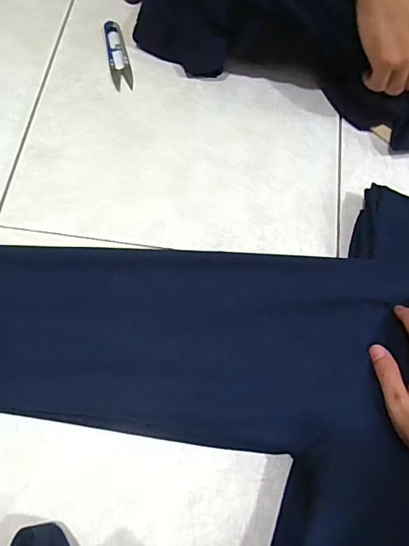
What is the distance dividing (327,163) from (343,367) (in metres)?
0.258

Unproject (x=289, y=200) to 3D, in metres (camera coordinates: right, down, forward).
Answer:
(0.104, -0.088, 0.500)

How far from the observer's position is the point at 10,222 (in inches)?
18.81

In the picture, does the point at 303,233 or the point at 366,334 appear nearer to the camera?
the point at 366,334

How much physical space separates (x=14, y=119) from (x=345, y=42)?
1.398ft

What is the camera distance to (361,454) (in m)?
0.388

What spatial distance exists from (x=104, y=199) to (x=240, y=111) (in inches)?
8.48

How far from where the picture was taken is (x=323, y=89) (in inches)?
21.55

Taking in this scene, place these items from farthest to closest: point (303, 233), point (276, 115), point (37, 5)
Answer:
point (37, 5), point (276, 115), point (303, 233)

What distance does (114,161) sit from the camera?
1.691 feet

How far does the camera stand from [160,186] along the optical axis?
504 mm

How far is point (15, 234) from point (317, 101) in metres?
0.419

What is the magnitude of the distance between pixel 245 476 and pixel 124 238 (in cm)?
28.1

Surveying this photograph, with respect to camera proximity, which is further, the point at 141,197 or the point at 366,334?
the point at 141,197

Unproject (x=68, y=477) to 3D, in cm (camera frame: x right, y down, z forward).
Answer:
(-12.9, 19.3, 38.8)

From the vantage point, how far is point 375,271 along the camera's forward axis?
1.484 ft

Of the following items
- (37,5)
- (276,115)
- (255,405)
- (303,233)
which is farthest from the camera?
(37,5)

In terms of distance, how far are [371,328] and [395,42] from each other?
0.303 m

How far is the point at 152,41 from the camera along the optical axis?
0.562 metres

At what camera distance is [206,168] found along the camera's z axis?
51.3cm

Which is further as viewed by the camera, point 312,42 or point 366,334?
point 312,42

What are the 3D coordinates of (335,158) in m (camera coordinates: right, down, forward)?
(0.167, -0.147, 0.526)

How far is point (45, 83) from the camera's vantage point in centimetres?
55.3
